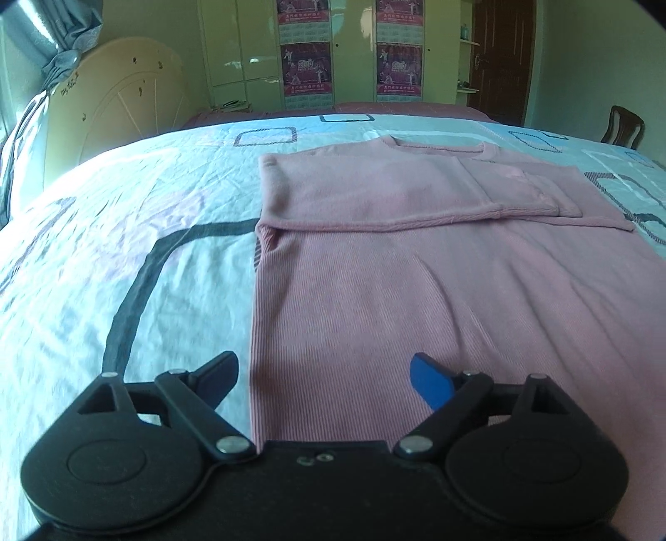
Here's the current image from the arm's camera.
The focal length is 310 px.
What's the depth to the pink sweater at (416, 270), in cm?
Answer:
21.8 cm
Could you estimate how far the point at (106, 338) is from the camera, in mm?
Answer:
176 mm
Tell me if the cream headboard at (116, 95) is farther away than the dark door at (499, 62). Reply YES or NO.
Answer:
NO
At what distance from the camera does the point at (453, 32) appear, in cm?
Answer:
179.1 cm
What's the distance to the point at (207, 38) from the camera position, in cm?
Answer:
170.6 cm
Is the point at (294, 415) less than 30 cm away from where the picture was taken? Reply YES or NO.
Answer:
YES
